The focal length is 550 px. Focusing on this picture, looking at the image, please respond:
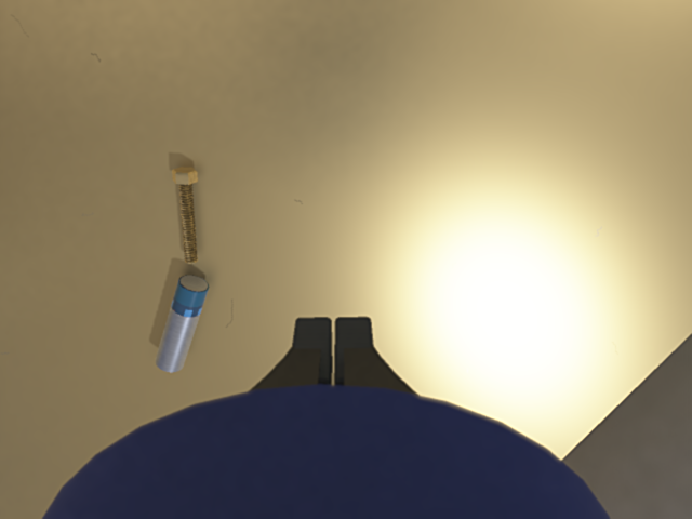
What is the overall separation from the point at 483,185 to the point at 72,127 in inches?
7.05

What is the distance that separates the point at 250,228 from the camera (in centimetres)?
25.4

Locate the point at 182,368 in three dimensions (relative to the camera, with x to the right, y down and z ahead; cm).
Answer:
(-8.3, 5.5, 27.9)

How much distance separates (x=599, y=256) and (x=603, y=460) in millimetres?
328

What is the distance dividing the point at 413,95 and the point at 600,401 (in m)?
0.199

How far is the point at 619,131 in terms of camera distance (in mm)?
235

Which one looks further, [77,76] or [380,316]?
[380,316]

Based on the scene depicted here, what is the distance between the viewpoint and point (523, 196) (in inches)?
9.76

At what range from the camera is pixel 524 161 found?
241 millimetres

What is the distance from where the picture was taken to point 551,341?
284mm

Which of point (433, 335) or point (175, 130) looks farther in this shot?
point (433, 335)

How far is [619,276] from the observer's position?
267 millimetres

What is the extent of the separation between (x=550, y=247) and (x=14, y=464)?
12.67 inches

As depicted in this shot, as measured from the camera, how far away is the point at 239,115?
230 millimetres

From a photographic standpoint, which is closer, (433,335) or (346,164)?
(346,164)

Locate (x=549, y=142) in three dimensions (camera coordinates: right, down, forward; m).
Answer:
(0.088, -0.051, 0.237)

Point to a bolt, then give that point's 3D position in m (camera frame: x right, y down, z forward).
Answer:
[187, 210], at (-0.070, -0.022, 0.242)

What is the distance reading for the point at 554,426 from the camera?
31.0cm

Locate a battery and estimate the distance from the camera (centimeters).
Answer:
(181,322), 26.0 centimeters
